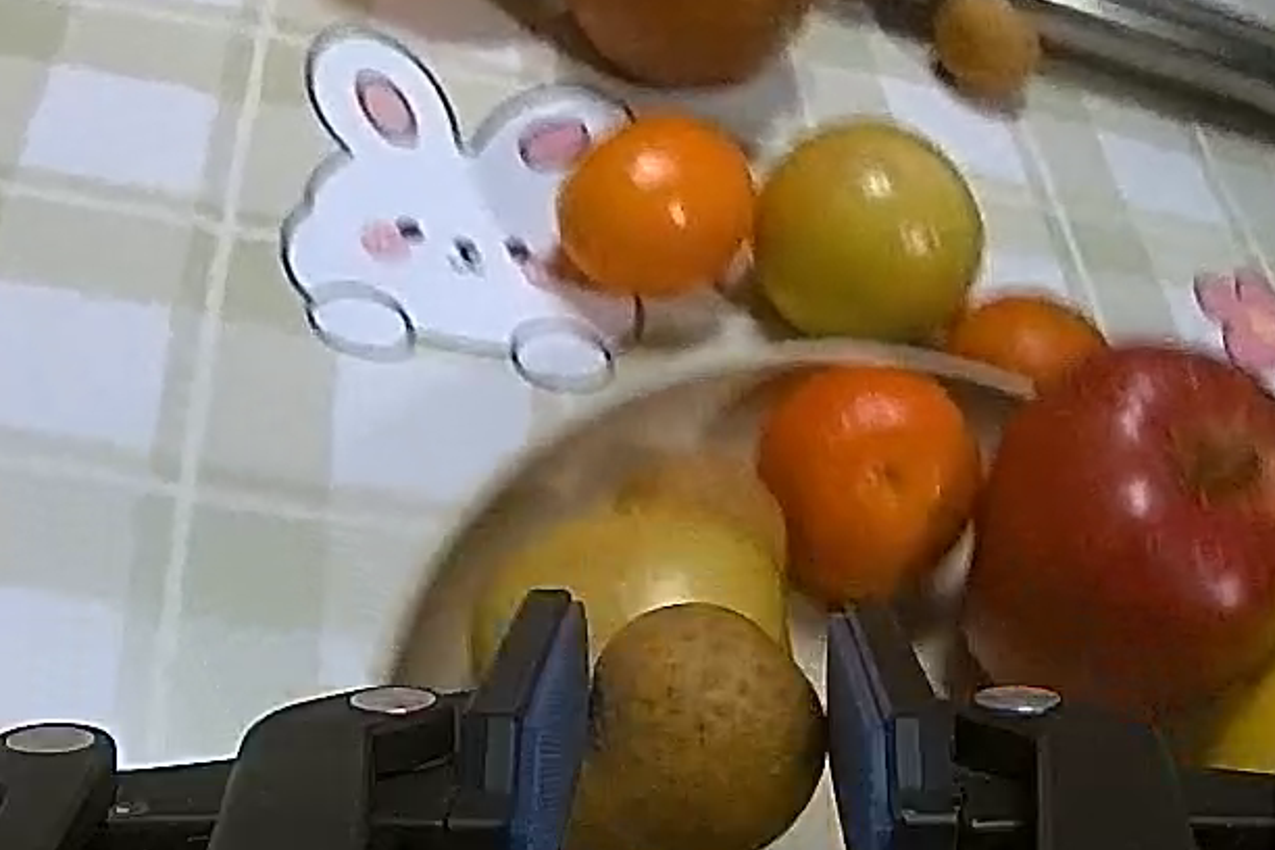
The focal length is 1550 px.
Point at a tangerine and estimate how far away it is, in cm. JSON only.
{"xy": [657, 209], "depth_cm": 28.6}
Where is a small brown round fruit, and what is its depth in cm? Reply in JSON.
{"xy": [698, 734], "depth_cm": 13.3}
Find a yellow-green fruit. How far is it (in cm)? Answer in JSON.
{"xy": [865, 230], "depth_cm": 29.1}
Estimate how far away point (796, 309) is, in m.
0.30
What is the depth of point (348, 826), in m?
0.09
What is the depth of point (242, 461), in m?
0.24
